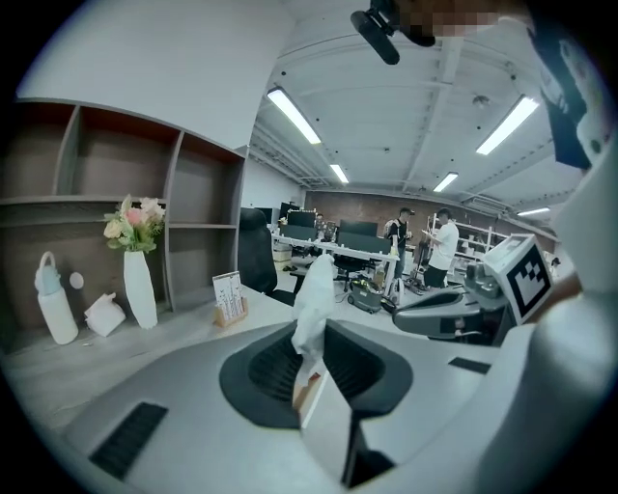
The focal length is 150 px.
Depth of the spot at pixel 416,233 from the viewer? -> 402 cm
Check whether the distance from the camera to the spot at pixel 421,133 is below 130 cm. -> no
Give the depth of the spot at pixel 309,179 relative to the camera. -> 461 cm
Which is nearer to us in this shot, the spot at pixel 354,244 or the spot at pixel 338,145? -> the spot at pixel 354,244
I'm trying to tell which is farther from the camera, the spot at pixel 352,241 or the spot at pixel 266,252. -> the spot at pixel 352,241
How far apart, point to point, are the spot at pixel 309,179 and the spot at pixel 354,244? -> 333 cm
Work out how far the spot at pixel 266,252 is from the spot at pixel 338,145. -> 293 cm
